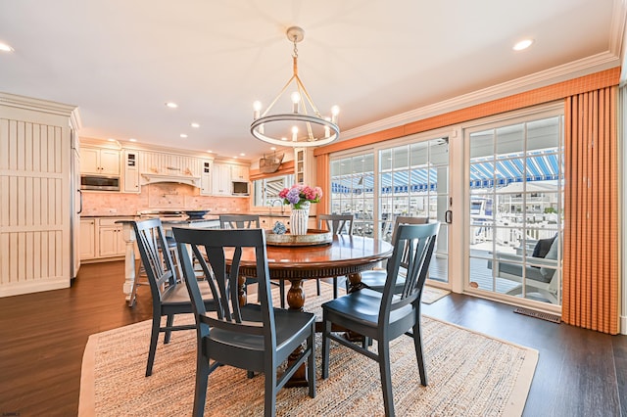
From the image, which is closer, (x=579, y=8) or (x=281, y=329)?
(x=281, y=329)

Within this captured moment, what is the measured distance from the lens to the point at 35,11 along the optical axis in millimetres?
1737

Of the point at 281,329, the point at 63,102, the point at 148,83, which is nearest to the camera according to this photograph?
the point at 281,329

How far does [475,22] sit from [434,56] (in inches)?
16.8

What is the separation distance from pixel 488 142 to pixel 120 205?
6.50m

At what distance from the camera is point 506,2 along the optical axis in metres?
1.64

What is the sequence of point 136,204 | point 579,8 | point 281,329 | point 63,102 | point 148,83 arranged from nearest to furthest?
point 281,329
point 579,8
point 148,83
point 63,102
point 136,204

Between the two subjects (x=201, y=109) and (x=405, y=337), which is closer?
(x=405, y=337)

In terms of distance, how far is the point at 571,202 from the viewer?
7.64ft

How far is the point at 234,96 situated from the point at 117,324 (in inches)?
102

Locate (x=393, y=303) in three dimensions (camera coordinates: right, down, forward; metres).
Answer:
(0.40, 0.47, 1.31)

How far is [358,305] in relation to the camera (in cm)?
150

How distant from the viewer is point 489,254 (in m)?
2.99

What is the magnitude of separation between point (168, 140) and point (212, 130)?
1302mm

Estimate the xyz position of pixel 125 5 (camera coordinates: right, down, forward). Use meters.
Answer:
(-1.20, -1.30, 1.68)

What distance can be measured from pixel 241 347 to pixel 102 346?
1576mm

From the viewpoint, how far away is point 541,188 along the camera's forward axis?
8.60 ft

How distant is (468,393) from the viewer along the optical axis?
1.47m

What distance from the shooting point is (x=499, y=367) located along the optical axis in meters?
1.69

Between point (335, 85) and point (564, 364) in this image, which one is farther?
point (335, 85)

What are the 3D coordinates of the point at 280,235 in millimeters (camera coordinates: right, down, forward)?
(-227, 187, 1827)

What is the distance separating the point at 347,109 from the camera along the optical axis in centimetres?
343

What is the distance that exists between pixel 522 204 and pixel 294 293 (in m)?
2.65
